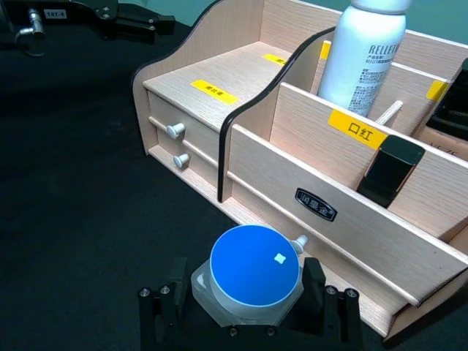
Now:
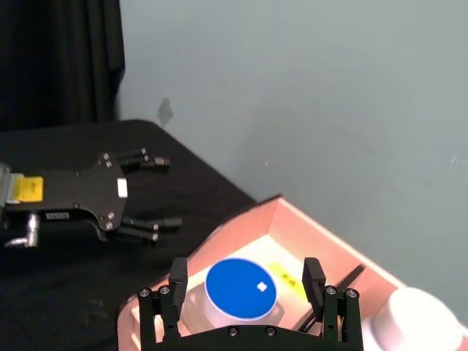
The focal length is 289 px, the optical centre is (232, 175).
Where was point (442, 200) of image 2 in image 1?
out of view
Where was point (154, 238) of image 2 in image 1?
[152, 28]
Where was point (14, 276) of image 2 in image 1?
[36, 113]
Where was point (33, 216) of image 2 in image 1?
[32, 10]
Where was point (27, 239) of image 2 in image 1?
[33, 28]
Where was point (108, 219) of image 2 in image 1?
[104, 11]
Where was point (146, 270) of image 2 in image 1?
hidden
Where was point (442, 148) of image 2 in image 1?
out of view
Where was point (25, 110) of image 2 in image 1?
out of view
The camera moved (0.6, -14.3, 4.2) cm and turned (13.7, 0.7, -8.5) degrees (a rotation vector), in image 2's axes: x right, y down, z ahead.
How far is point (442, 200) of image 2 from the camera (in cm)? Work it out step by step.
Same point in image 1: out of view, so can't triangulate
Depth ≈ 33.3 cm
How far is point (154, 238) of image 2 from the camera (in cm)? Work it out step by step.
Same point in image 1: (152, 28)
Lens distortion: small
With the camera's turn undone = (152, 28) rotated by (-13.7, -0.7, 8.5) degrees = (171, 97)
Shift in y = 97 - 238 = -141 px
Pixels from centre = 97 - 175 = -78 px
Depth = (focal length · move down - pixels from centre · move ahead) / shift = (289 · (-14.3) - (-78) · 4.2) / (-141) = (-4132.7 - (-327.6)) / (-141) = -3805.1 / (-141) = 27.0 cm
